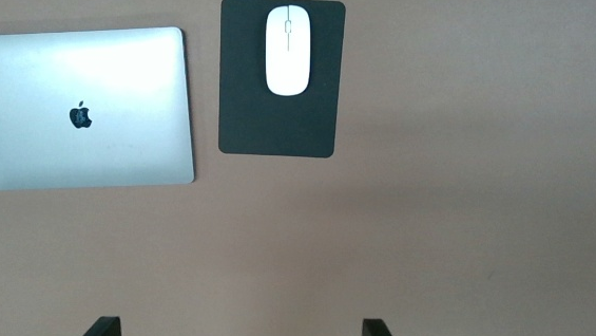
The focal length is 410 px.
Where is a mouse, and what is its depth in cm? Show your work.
Location: (288, 22)
Endpoints: (288, 5), (288, 95)
Size in pixels = 95 - 5 = 90 px
Actual size ≈ 11.3 cm
Distance from the camera = focal length × actual size / size in pixels = 410 × 11.3 / 90 = 51.5 cm
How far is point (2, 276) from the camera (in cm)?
63.9
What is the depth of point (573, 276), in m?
0.637
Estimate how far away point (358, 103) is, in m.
0.570
